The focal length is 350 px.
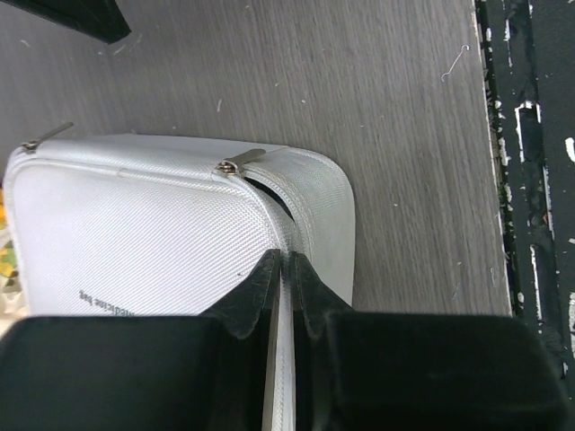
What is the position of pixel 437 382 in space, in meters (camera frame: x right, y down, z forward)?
(0.013, 0.015, 0.031)

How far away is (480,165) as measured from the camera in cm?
20.1

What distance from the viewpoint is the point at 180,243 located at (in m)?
0.18

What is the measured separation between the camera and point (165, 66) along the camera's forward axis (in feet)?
0.93

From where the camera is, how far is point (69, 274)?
0.23 meters

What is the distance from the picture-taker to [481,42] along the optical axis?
7.37 inches

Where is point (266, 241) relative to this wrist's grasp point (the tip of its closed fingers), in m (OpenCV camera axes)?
(-0.007, -0.006, 0.008)

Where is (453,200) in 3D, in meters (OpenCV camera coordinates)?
(0.100, -0.010, 0.212)

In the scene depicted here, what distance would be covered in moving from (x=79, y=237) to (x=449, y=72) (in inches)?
9.65

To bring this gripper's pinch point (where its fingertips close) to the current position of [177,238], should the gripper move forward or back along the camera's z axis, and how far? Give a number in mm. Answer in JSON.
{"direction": "forward", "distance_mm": 34}

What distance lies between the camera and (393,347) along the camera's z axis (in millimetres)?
33

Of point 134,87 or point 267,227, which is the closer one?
point 267,227

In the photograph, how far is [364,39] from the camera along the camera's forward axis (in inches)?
8.38

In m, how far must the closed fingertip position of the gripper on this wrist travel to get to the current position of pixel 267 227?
0.02

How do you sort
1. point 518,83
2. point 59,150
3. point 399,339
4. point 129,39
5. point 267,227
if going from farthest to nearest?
point 129,39, point 59,150, point 518,83, point 267,227, point 399,339

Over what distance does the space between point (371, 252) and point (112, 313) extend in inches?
6.78

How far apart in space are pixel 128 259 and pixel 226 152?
0.09 meters

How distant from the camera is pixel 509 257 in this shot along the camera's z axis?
206mm

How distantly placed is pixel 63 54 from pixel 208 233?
0.29 metres

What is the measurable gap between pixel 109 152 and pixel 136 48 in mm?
130

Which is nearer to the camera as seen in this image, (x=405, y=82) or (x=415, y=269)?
(x=405, y=82)

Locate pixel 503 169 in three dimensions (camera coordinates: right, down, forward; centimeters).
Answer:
(12.2, -2.7, 19.7)

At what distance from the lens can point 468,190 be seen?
0.680ft

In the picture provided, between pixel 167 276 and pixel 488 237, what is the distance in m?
0.19

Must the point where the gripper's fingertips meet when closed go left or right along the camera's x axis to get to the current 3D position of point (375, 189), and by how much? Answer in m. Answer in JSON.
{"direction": "right", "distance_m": 0.060}

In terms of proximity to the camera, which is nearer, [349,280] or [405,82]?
[405,82]

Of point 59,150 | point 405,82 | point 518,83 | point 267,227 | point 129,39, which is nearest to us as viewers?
point 267,227
